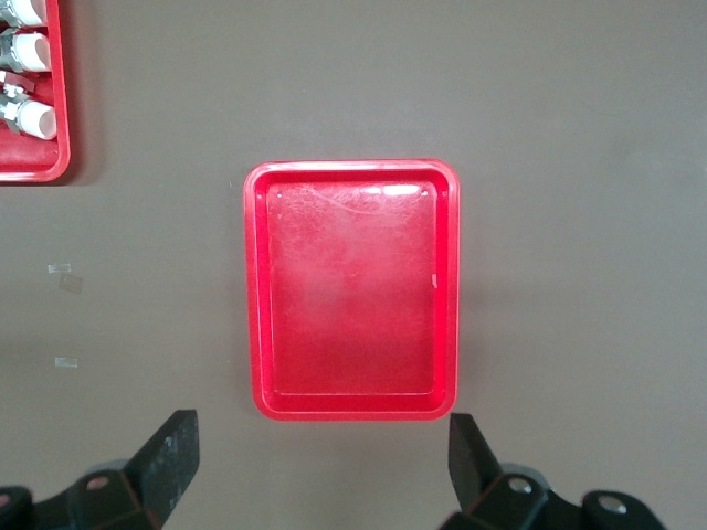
(1) Could a parallel gripper set to 10 cm close around the tray?
Solution: no
